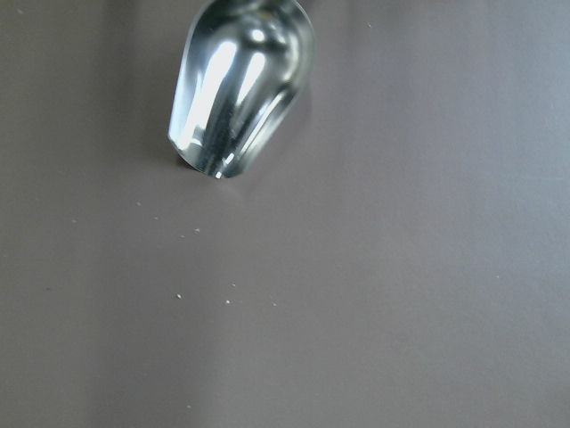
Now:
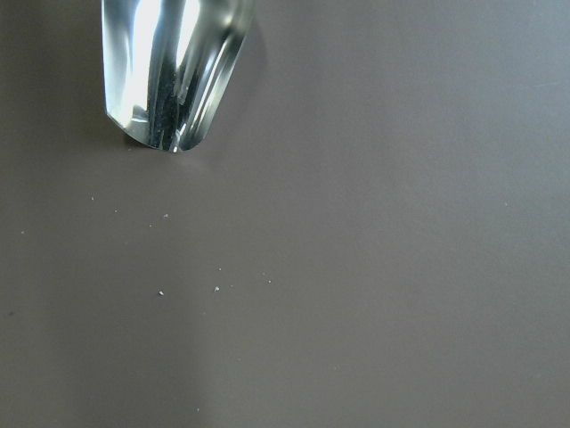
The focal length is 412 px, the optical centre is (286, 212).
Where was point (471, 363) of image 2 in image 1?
[444, 417]
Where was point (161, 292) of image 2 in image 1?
[179, 296]
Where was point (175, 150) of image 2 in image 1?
[218, 175]
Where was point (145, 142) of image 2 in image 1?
[194, 164]
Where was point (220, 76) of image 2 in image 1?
[270, 121]
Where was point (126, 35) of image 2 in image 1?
[199, 75]
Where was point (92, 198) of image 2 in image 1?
[139, 202]
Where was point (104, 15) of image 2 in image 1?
[185, 57]
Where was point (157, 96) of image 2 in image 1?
[212, 129]
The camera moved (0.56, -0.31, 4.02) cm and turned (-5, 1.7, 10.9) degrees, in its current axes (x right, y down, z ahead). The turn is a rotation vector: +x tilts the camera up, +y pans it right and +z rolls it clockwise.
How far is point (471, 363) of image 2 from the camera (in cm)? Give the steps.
In image 1: (444, 417)
Lens distortion: small
With the camera's turn undone = (444, 417) rotated by (5, -1.7, -10.9) degrees = (456, 342)
Shift in y = 342 - 363 = -21 px
Pixels from centre = 342 - 212 = 130 px
Depth = (focal length × move down - pixels from centre × move ahead) / shift = (412 × (-0.31) - 130 × 4.02) / (-21) = (-127.72 - 522.6) / (-21) = -650.32 / (-21) = 31.0 cm
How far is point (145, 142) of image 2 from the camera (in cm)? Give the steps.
In image 1: (194, 164)
Lens distortion: small
With the camera's turn undone = (194, 164) rotated by (5, -1.7, -10.9) degrees = (169, 147)
Shift in x = 169 - 145 = 24 px
Pixels from centre = 169 - 286 = -117 px
Depth = (focal length × move right - pixels from centre × move ahead) / shift = (412 × 0.56 - (-117) × 4.02) / 24 = (230.72 - (-470.34)) / 24 = 701.06 / 24 = 29.2 cm
